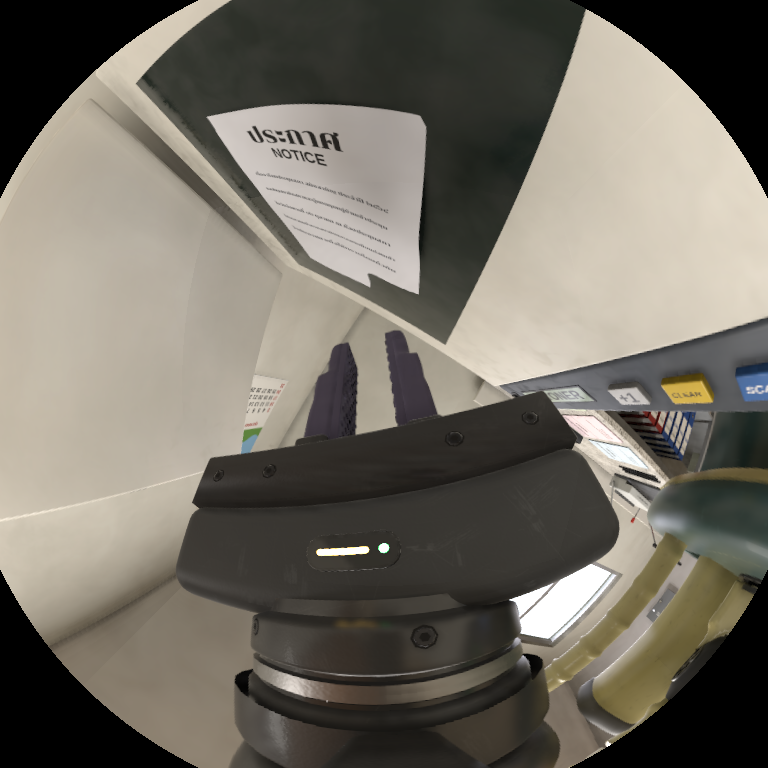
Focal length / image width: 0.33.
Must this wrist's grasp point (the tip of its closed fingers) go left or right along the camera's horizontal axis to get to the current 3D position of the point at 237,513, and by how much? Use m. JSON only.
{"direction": "left", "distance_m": 0.030}

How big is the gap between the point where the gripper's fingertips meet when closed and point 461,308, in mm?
151

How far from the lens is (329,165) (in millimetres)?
131

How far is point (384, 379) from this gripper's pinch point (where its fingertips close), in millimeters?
1367

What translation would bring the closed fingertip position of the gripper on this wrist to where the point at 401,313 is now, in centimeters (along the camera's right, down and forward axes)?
(3.7, -9.6, 25.9)

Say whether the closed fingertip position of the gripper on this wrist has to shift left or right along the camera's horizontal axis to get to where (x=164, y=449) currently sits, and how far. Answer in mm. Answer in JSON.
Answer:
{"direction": "left", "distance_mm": 330}

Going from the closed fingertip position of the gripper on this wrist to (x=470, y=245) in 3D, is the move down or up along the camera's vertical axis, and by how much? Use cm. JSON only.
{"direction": "up", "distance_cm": 7.5}

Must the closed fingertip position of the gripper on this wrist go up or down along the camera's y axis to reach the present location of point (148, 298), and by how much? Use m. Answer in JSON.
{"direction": "up", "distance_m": 0.090}

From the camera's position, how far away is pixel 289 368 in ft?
3.843

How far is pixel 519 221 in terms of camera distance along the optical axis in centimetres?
10.4

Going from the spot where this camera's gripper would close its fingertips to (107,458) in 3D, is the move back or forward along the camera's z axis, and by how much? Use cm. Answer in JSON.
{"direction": "forward", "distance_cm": 2.7}

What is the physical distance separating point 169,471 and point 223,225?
0.405 metres

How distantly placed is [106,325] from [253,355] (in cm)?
33.1

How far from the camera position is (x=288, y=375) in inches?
47.25

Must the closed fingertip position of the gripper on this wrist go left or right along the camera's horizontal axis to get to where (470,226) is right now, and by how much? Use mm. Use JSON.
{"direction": "right", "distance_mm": 62}

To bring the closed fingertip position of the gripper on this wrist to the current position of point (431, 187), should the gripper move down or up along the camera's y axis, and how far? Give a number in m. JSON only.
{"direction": "up", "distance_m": 0.095}

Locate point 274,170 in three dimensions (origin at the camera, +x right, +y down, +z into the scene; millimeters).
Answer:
(-100, -196, 163)

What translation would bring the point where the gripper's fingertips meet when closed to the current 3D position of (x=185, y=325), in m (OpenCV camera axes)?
(-0.288, -0.068, 0.145)

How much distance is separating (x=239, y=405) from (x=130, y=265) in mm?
354

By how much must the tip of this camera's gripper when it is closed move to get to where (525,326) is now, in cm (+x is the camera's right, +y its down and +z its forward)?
(13.5, -3.2, 5.1)
